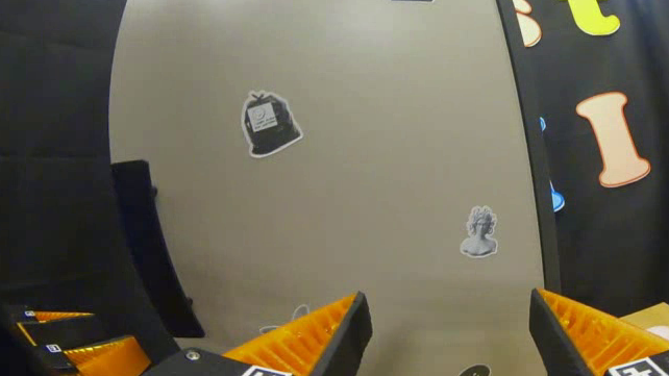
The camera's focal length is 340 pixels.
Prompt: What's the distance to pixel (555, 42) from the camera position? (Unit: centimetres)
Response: About 72.0 centimetres.

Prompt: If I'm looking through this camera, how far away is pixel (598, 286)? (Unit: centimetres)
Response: Depth: 64.5 centimetres.

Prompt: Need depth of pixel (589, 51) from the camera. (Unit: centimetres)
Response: About 67.6 centimetres.

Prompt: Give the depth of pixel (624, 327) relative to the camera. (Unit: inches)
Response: The depth is 3.0 inches.

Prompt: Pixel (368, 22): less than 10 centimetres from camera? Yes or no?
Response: no

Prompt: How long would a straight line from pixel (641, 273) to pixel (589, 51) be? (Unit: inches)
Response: I get 30.2 inches.

